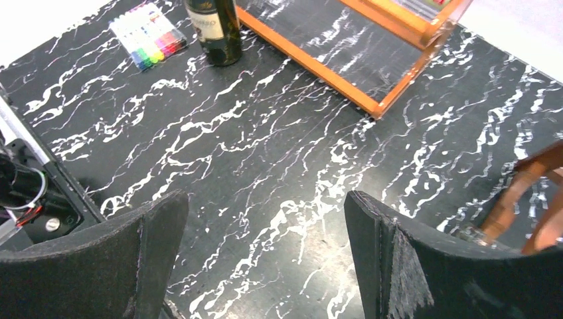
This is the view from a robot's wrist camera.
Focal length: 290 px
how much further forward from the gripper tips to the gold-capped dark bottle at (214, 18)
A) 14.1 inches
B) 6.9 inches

A)

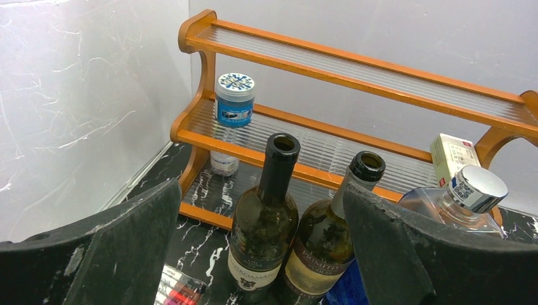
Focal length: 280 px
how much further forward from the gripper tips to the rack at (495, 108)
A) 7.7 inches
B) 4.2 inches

A)

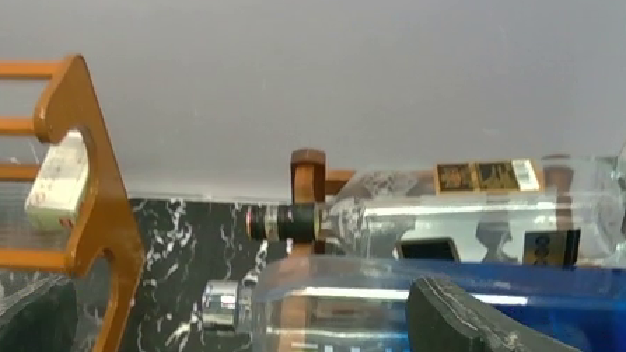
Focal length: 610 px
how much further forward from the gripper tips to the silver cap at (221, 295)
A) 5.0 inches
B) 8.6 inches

A)

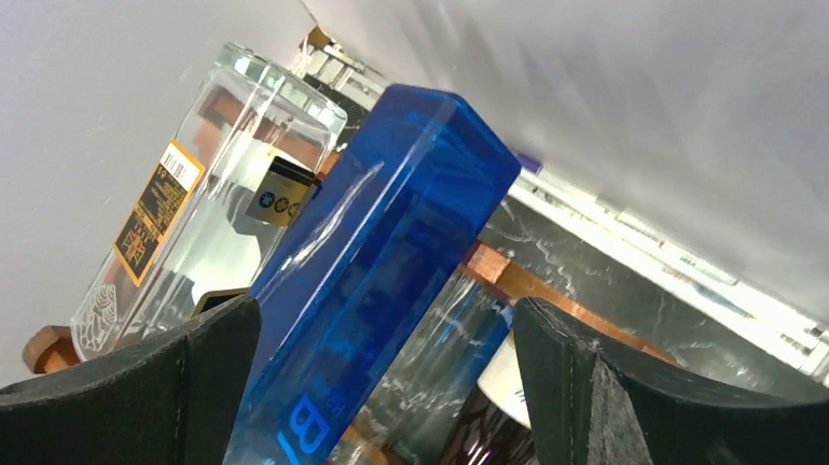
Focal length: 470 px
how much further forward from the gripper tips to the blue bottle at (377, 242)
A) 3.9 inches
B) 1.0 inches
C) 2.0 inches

C)

